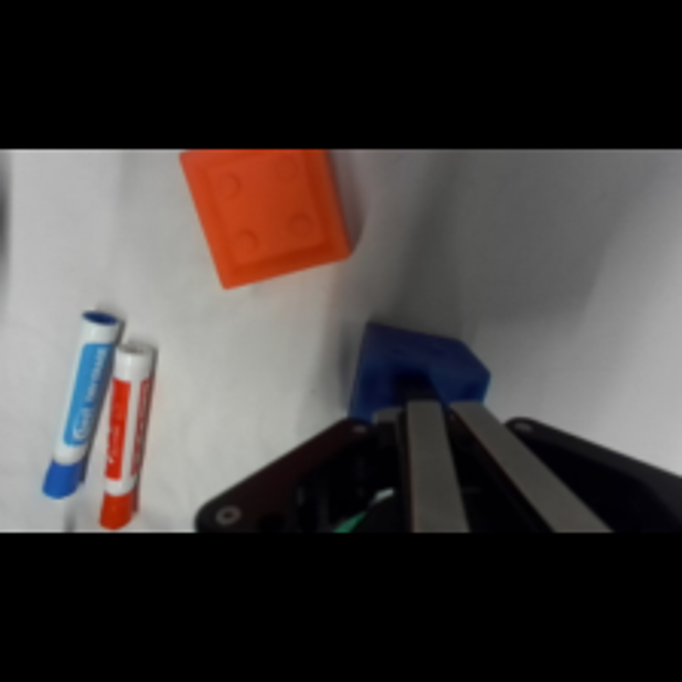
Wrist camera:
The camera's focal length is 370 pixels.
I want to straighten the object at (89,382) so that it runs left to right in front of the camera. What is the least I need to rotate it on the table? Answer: 68°
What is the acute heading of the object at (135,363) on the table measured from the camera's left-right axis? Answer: 76°
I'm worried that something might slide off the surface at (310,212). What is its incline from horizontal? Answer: 3°
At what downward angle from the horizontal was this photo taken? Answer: 76°
